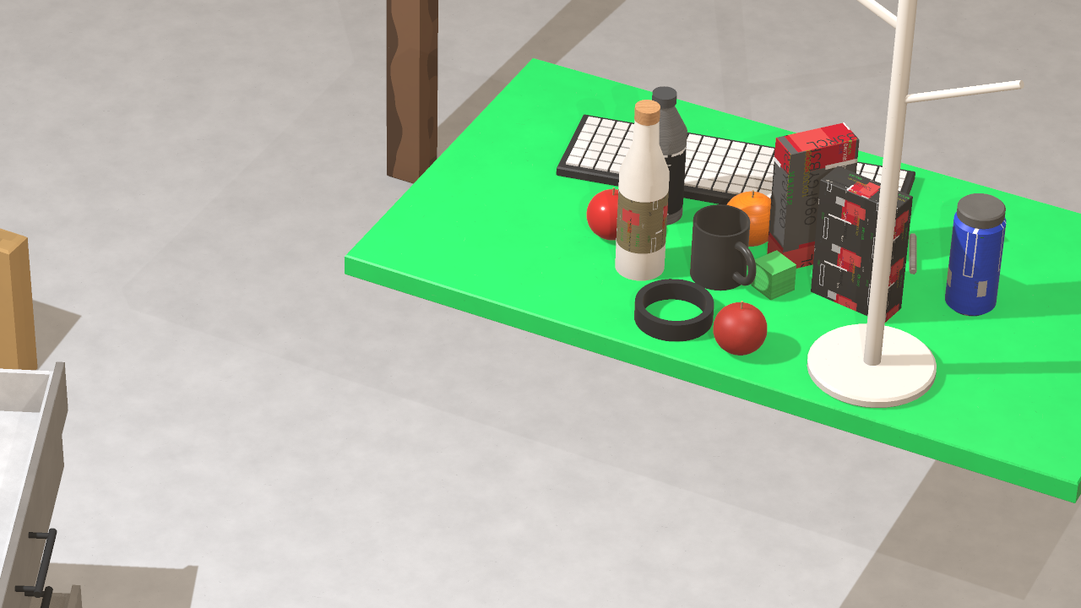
Can you tell if the spot at pixel (788,125) is closer to the camera than the spot at pixel (903,53)?
Answer: no
Depth to the jar at pixel (975,254), please. [centimetres] Tell me briefly.
Answer: Maybe 412 centimeters.
Distance of the box at pixel (803,186) from the lens? [centimetres] Tell me briefly.
Answer: Roughly 418 centimeters from the viewpoint.
i need the depth for the spot at pixel (321,57)
[centimetres] Tell me briefly.
Answer: 635 centimeters or so.
What distance separates the spot at pixel (977,463) from the jar at pixel (975,254)? [centimetres] Tell me briefly.
Answer: roughly 28 centimeters
The spot at pixel (717,349) or the spot at pixel (772,64): which one is farther away from the camera? Answer in a sentence.
Answer: My answer is the spot at pixel (772,64).
